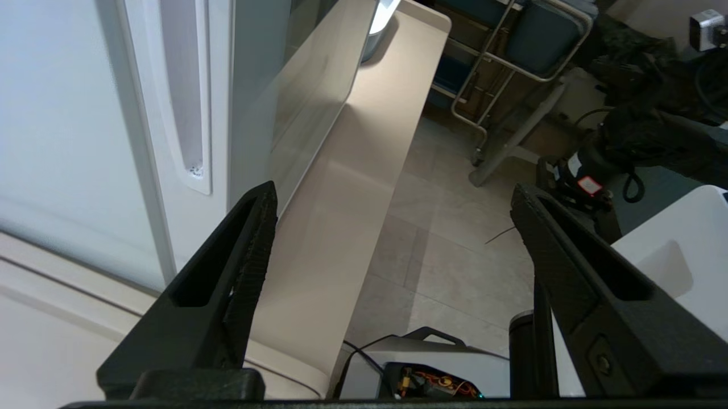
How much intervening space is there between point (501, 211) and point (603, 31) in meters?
0.96

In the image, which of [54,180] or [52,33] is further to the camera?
[54,180]

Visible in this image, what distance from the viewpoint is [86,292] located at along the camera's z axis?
11.37 inches

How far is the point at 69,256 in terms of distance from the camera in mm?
300

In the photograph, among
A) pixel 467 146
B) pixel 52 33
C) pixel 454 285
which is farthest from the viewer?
pixel 467 146

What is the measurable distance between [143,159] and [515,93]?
2.15 metres

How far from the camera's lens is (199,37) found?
0.13 metres

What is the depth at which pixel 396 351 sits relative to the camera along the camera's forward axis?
1.14 m

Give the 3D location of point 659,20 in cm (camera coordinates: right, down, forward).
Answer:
(144.1, -91.9, 179.3)

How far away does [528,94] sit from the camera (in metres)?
1.99

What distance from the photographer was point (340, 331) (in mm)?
353

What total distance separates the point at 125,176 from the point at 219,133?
0.07m

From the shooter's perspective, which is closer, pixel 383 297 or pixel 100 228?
pixel 100 228

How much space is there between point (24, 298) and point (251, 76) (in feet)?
0.88

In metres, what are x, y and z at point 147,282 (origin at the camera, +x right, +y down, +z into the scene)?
(-0.174, 0.059, 0.295)

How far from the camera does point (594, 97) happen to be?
5.718 ft

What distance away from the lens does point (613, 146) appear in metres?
0.62

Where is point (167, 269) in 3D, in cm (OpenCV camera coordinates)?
(-14.6, 4.5, 27.3)

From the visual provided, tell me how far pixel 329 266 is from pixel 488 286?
146.7 cm

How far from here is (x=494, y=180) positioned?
7.125 feet

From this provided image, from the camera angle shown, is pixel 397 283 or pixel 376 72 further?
pixel 397 283

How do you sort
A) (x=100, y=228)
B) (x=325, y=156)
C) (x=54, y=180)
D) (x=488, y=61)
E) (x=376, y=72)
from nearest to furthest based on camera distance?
(x=54, y=180) < (x=100, y=228) < (x=325, y=156) < (x=376, y=72) < (x=488, y=61)

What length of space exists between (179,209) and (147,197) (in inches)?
0.69
